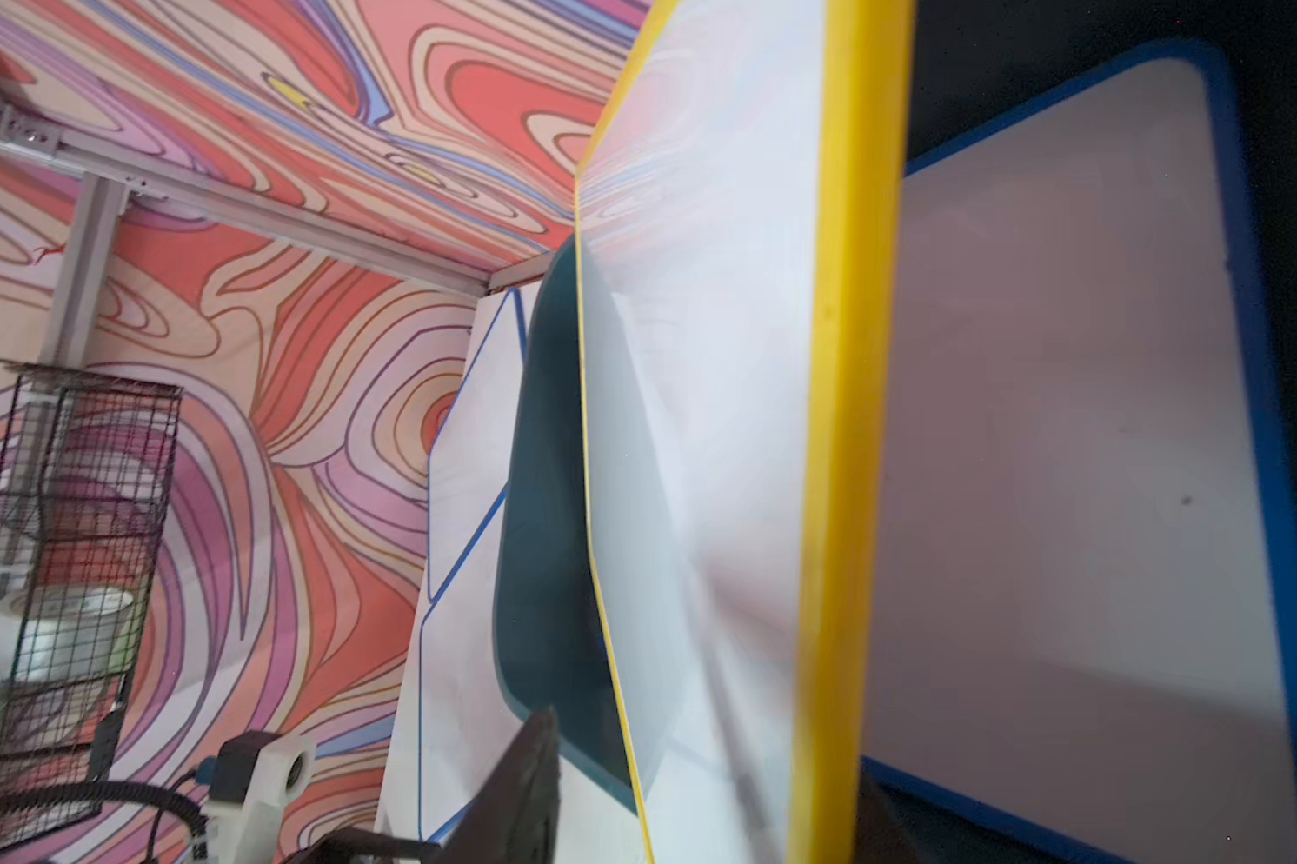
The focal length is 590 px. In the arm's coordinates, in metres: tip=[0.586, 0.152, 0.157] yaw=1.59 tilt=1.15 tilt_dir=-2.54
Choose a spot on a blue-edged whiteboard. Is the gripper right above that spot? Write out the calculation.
Blue-edged whiteboard: at (1099, 701)
Going straight down, the gripper lands at: (1028, 712)
Gap right in the image ≈ 0.020 m
Gap up in the image ≈ 0.004 m
Image right, in the arm's axes = (cos(yaw), sin(yaw)) = (cos(1.59), sin(1.59)) = (-0.019, 1.000)
Image up, in the arm's axes = (-sin(yaw), cos(yaw)) = (-1.000, -0.019)
Move = gap right × image right + gap up × image up = 0.020 × (-0.019, 1.000) + 0.004 × (-1.000, -0.019) = (-0.004, 0.020) m
New position = tip + move = (0.586, 0.152) + (-0.004, 0.020) = (0.582, 0.172) m
Distance to move = √((-0.004)² + 0.020²) = 0.02040 m
Lined up (within 0.02 m)? 0.02040 ≥ 0.02, so no
